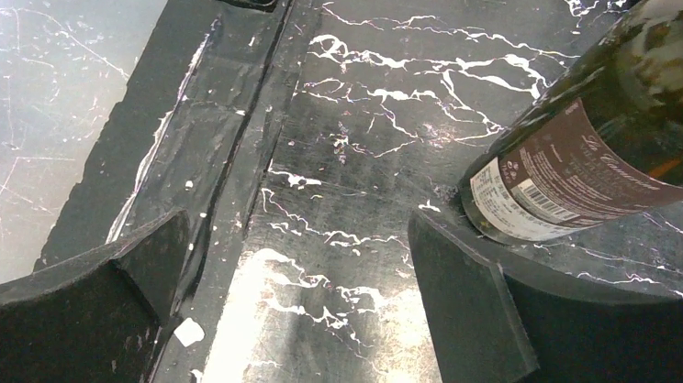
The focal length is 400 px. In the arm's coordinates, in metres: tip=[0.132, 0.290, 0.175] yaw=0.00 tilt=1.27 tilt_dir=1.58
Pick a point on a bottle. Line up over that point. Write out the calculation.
Bottle: pixel (587, 163)
Going straight down, the gripper lands at: (307, 275)
Error right in the picture ≈ 0.115 m
Error up in the picture ≈ 0.020 m
Picture right, in the arm's axes = (cos(yaw), sin(yaw)) = (cos(0.00), sin(0.00)) = (1.000, 0.000)
Picture up, in the arm's axes = (-sin(yaw), cos(yaw)) = (0.000, 1.000)
Move = error right × picture right + error up × picture up = 0.115 × (1.000, 0.000) + 0.020 × (0.000, 1.000) = (0.115, 0.020) m
New position = tip + move = (0.132, 0.290) + (0.115, 0.020) = (0.247, 0.310) m
Distance to move = √(0.115² + 0.020²) = 0.117 m
Lined up before the move (within 0.02 m)? 0.117 ≥ 0.02, so no
